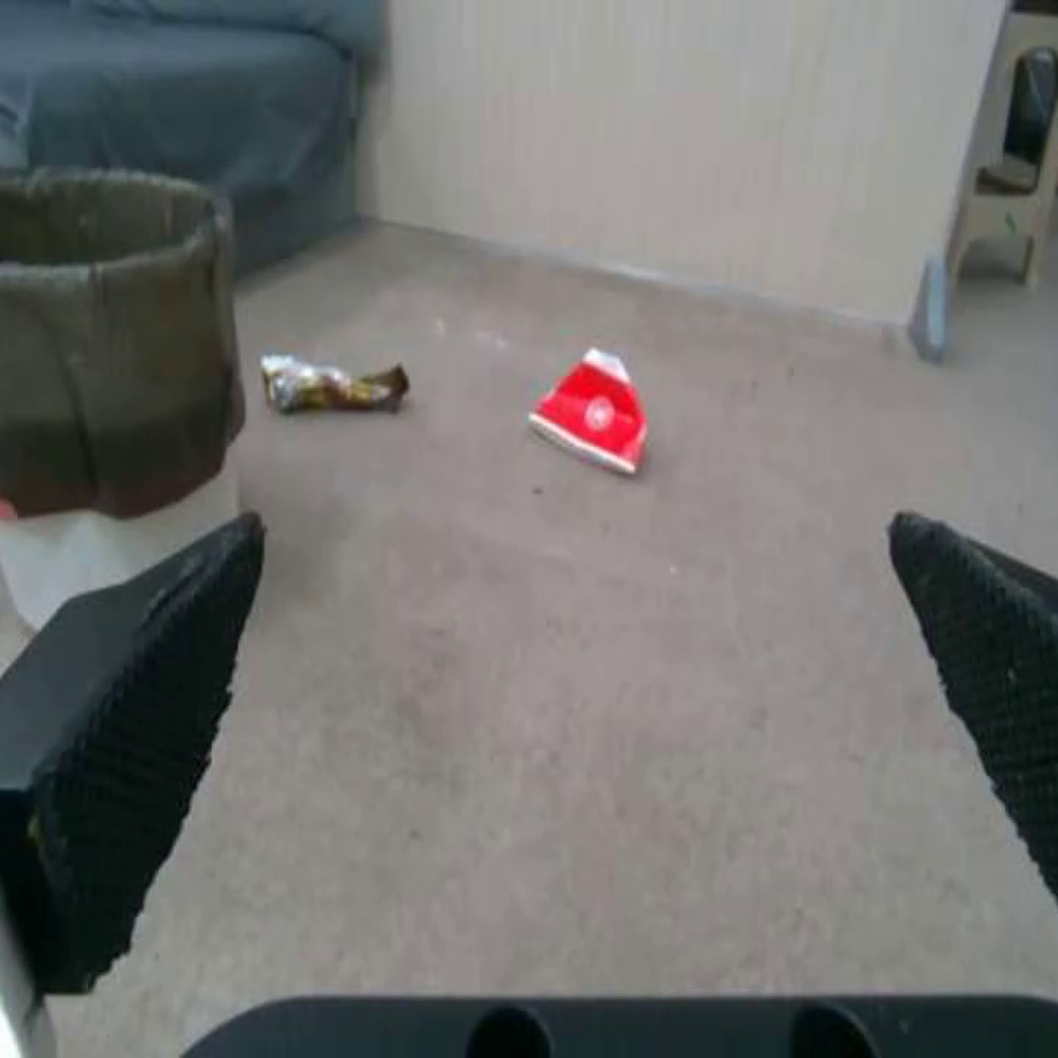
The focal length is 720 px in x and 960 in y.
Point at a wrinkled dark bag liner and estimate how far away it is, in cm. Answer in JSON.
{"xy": [58, 303], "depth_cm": 45.0}
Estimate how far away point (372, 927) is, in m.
0.43
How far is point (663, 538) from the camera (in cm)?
77.8
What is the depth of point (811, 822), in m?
0.52
